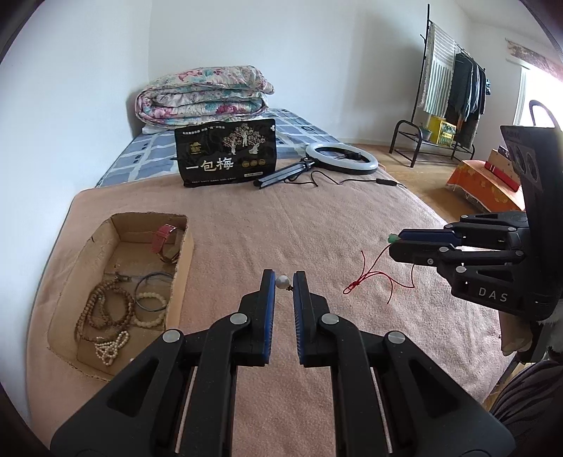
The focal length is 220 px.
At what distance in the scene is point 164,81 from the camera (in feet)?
2.60

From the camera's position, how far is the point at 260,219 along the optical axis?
422mm

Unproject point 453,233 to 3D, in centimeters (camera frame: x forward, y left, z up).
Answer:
(13.9, -14.2, -1.0)

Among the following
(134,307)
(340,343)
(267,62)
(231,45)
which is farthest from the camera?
(267,62)

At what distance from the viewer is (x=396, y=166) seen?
165.3 cm

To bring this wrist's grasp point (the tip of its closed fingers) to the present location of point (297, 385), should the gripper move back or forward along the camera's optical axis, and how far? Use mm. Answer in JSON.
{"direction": "forward", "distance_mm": 64}

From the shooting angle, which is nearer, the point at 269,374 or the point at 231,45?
the point at 269,374

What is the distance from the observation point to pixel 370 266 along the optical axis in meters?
0.34

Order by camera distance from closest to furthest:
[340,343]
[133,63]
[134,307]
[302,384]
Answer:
[340,343], [302,384], [134,307], [133,63]

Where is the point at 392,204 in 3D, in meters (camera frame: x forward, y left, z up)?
(0.510, -0.285, 0.045)

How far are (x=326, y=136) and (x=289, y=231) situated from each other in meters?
0.76

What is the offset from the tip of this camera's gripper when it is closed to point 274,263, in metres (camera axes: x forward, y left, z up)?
(0.208, 0.011, -0.031)

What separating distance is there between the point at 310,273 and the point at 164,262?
230 mm

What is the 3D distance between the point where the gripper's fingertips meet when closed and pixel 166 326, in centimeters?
14.7

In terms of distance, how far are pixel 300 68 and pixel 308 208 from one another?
150.3 centimetres

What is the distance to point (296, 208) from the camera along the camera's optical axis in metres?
0.46

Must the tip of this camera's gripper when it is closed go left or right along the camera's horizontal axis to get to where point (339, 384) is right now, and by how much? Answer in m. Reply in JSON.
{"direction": "right", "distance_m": 0.018}

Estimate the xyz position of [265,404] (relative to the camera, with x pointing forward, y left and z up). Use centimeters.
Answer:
(17.3, 1.9, -19.9)

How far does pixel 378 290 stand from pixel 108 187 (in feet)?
2.27

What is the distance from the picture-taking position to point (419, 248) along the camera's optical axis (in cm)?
14.2

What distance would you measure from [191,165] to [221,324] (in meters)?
0.46

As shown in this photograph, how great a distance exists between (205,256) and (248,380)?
0.21m

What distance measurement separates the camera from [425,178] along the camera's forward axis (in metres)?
1.55

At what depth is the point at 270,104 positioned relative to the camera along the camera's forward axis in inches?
60.28

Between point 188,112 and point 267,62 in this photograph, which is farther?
point 267,62

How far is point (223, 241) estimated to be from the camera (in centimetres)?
36.8

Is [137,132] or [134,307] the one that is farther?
[137,132]
